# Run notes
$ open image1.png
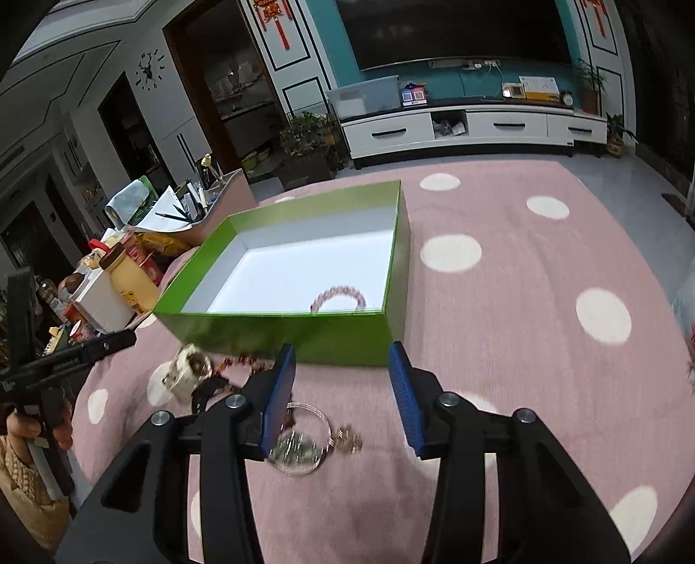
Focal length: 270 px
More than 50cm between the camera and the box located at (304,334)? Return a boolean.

false

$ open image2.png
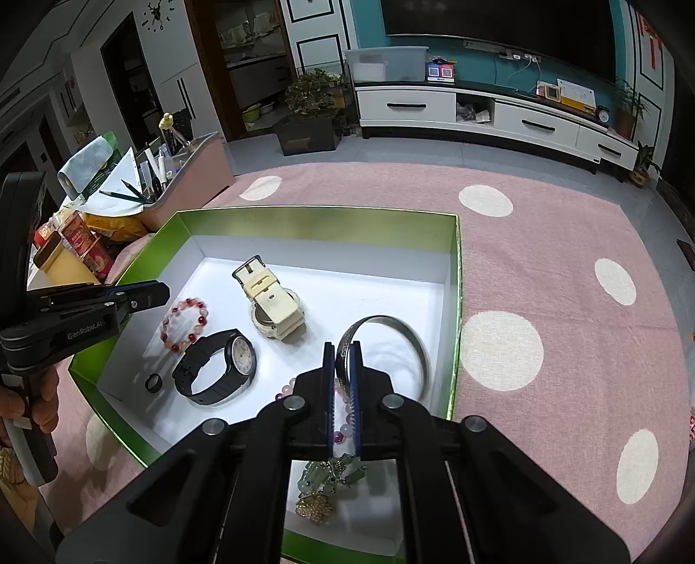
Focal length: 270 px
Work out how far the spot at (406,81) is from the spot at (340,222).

158.1cm

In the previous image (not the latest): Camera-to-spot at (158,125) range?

204.6cm

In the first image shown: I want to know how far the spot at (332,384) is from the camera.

21.8cm

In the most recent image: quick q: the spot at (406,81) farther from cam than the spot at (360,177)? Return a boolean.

true

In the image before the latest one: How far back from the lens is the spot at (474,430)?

6.0cm

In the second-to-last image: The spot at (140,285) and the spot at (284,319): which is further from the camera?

the spot at (140,285)

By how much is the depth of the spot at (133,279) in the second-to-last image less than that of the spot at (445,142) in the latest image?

105.5cm

